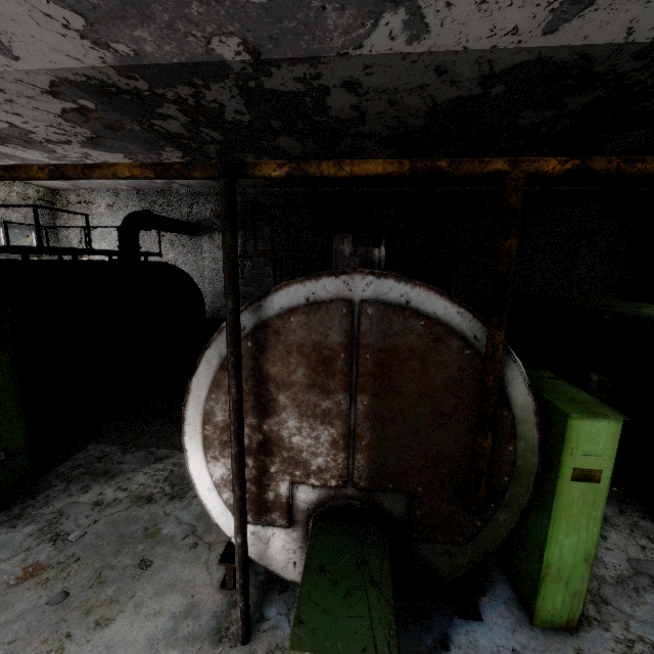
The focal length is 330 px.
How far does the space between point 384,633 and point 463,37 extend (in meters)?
6.71

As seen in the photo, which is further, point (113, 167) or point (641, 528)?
point (641, 528)

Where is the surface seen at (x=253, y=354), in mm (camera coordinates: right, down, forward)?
(-717, 266, 3207)

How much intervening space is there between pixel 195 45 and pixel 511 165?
5086 mm

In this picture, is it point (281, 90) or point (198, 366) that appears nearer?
point (198, 366)

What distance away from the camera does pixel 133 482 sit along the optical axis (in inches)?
223

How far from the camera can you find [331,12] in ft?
13.6

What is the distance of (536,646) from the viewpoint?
334 cm

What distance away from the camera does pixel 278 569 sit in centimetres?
372

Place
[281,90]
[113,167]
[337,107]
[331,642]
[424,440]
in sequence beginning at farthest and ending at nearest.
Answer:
[337,107]
[281,90]
[424,440]
[113,167]
[331,642]

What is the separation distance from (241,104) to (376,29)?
3.30 m

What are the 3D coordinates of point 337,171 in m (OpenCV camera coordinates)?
(0.08, -1.17, 2.45)

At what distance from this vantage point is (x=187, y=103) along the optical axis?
21.7 feet

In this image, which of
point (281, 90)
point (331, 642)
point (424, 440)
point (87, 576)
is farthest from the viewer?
point (281, 90)

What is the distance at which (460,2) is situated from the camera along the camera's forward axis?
394 centimetres

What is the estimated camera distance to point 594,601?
380 centimetres

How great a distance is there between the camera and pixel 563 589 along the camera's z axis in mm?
3400

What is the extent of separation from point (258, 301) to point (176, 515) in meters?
3.94

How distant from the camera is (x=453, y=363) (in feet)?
9.89

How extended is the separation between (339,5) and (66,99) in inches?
235

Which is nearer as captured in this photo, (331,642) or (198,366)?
(331,642)

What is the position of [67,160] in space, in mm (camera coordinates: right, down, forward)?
(-8485, -5439, 10711)

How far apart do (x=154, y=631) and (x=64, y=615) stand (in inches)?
41.4
